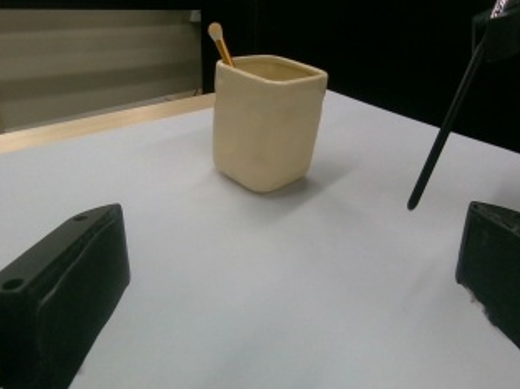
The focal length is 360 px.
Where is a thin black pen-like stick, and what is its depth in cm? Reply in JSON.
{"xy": [477, 57], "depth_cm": 20.1}
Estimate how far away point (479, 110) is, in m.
0.778
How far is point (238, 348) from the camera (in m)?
0.208
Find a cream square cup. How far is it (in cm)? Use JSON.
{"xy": [269, 90], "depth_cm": 28.9}
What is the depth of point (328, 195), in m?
0.361
